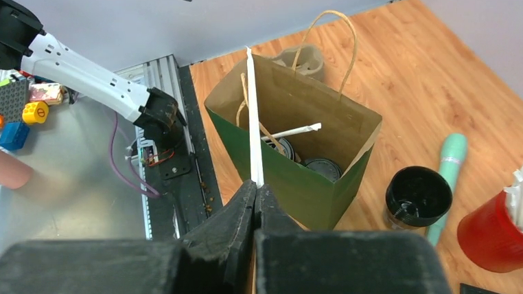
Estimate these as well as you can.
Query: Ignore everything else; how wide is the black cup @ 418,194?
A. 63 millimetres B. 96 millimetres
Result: B
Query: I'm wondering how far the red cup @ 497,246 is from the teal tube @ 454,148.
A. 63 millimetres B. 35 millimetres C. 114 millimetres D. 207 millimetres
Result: D
